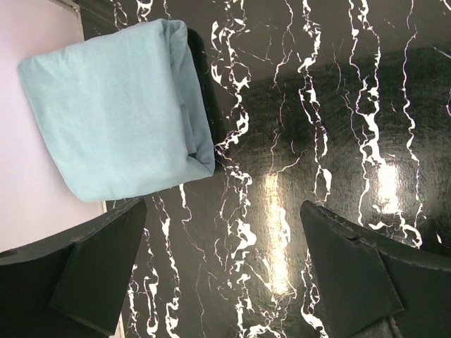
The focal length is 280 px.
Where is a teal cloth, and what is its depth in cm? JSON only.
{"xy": [115, 98], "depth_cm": 34.2}
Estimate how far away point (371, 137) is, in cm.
31.0
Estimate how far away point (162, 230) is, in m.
0.42
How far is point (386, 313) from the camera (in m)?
0.07
